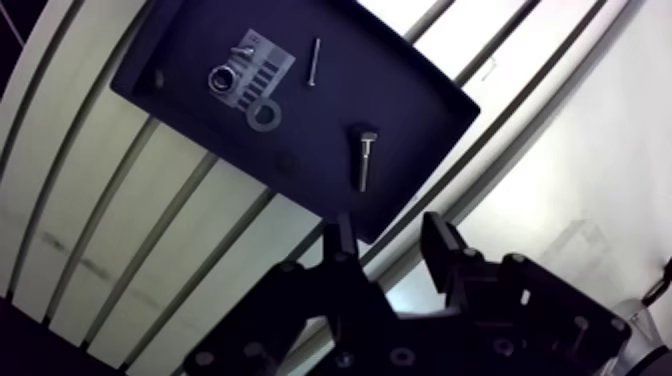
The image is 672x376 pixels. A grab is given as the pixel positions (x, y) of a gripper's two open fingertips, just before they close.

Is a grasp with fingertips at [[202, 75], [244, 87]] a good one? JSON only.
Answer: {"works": true}

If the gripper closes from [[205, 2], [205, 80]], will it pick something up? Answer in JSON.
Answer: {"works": false, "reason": "finger_hits_object"}

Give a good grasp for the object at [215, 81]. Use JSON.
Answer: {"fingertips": [[205, 55], [243, 99]]}

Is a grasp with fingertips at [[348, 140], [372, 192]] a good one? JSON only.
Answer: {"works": false, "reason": "slips"}

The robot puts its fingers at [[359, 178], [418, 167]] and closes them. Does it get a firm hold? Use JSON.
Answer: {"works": false, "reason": "slips"}

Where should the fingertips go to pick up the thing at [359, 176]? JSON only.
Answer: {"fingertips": [[336, 137], [391, 144]]}

